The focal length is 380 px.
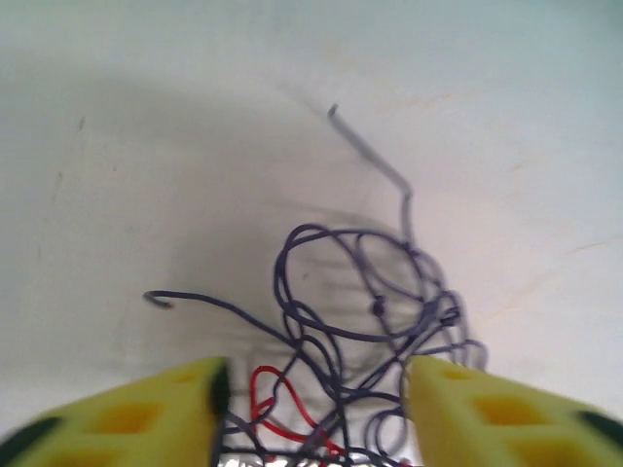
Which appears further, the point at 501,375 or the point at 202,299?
the point at 501,375

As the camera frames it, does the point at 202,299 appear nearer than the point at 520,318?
Yes

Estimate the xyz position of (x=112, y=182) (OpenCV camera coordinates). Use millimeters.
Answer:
(-65, -16, 124)

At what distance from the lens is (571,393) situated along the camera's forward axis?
0.527 feet

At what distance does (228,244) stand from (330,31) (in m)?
0.088

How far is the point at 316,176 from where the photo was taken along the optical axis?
14.0 cm

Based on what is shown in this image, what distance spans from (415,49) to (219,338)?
13.3 cm

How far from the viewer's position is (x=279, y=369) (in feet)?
0.436

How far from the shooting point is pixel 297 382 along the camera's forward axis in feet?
0.440

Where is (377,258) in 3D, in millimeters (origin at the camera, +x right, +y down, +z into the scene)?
(24, 9, 143)

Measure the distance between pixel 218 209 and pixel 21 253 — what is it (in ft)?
0.200

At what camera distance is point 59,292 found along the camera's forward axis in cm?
11.9

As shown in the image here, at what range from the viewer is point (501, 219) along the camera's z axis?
0.515 ft

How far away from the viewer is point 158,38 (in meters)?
0.129

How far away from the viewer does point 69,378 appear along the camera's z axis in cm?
11.8

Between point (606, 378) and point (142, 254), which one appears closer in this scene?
point (142, 254)

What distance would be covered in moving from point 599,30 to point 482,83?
0.227ft
